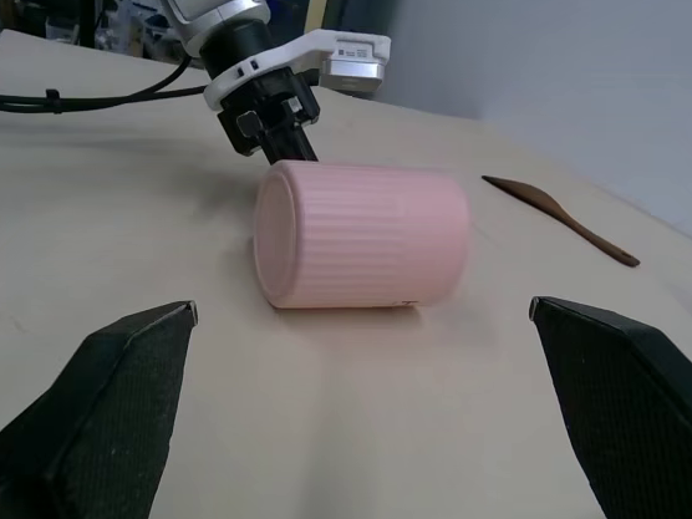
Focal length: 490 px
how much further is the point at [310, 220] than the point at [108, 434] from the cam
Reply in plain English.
The point at [310, 220] is 15.7 cm farther back.
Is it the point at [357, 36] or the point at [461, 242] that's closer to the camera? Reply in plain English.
The point at [461, 242] is nearer.
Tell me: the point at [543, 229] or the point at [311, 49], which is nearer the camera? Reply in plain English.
The point at [311, 49] is nearer.
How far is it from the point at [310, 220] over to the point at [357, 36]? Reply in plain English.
Roughly 13.6 cm in a straight line.
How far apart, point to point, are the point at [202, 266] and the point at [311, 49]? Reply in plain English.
Somewhere around 13.9 cm.
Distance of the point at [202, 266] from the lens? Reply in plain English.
I'd say 27.1 cm.
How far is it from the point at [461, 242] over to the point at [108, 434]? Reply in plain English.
It's about 20.5 cm.
